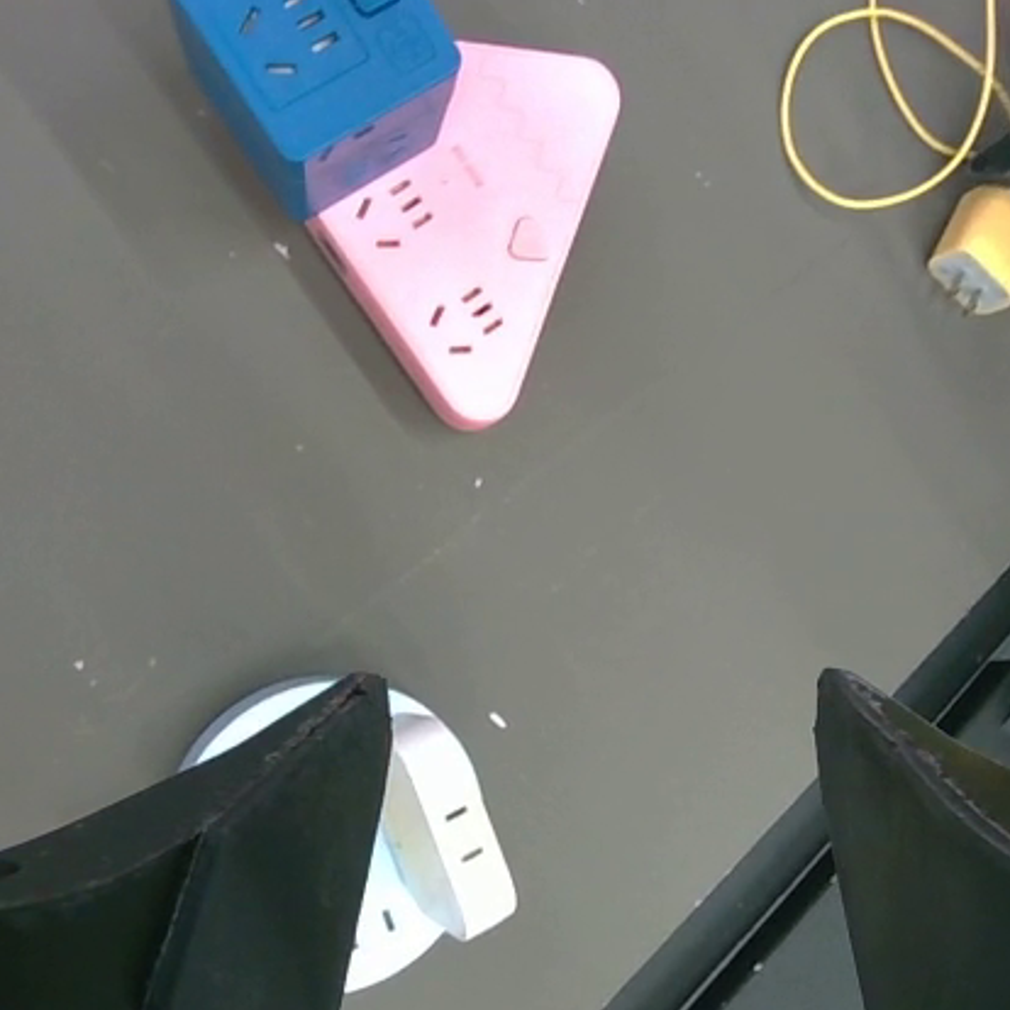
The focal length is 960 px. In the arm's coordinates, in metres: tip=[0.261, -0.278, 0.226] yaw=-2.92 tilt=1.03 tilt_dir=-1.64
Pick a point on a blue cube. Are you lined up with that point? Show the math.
Blue cube: at (328, 81)
Spot straight below the gripper: (356, 677)
Gap right in the image ≈ -0.028 m
Gap up in the image ≈ 0.160 m
Image right, in the arm's axes = (cos(yaw), sin(yaw)) = (cos(-2.92), sin(-2.92)) = (-0.976, -0.220)
Image up, in the arm's axes = (-sin(yaw), cos(yaw)) = (0.220, -0.976)
Move = gap right * image right + gap up * image up = -0.028 * (-0.976, -0.220) + 0.160 * (0.220, -0.976) = (0.063, -0.150) m
New position = tip + move = (0.261, -0.278) + (0.063, -0.150) = (0.324, -0.428) m
Distance to move = sqrt(0.063^2 + (-0.150)^2) = 0.163 m
Lined up (within 0.02 m)? 0.163 >= 0.02, so no
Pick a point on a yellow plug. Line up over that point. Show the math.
Yellow plug: at (984, 254)
Spot straight below the gripper: (356, 677)
Gap right in the image ≈ 0.280 m
Gap up in the image ≈ 0.195 m
Image right, in the arm's axes = (cos(yaw), sin(yaw)) = (cos(-2.92), sin(-2.92)) = (-0.976, -0.220)
Image up, in the arm's axes = (-sin(yaw), cos(yaw)) = (0.220, -0.976)
Move = gap right * image right + gap up * image up = 0.280 * (-0.976, -0.220) + 0.195 * (0.220, -0.976) = (-0.230, -0.252) m
New position = tip + move = (0.261, -0.278) + (-0.230, -0.252) = (0.031, -0.530) m
Distance to move = sqrt((-0.230)^2 + (-0.252)^2) = 0.341 m
Lined up to begin with (within 0.02 m)? 0.341 >= 0.02, so no
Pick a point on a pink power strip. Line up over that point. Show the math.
Pink power strip: at (452, 247)
Spot straight below the gripper: (356, 677)
Gap right in the image ≈ 0.021 m
Gap up in the image ≈ 0.145 m
Image right, in the arm's axes = (cos(yaw), sin(yaw)) = (cos(-2.92), sin(-2.92)) = (-0.976, -0.220)
Image up, in the arm's axes = (-sin(yaw), cos(yaw)) = (0.220, -0.976)
Move = gap right * image right + gap up * image up = 0.021 * (-0.976, -0.220) + 0.145 * (0.220, -0.976) = (0.011, -0.146) m
New position = tip + move = (0.261, -0.278) + (0.011, -0.146) = (0.272, -0.424) m
Distance to move = sqrt(0.011^2 + (-0.146)^2) = 0.146 m
Lined up to begin with (within 0.02 m)? 0.146 >= 0.02, so no
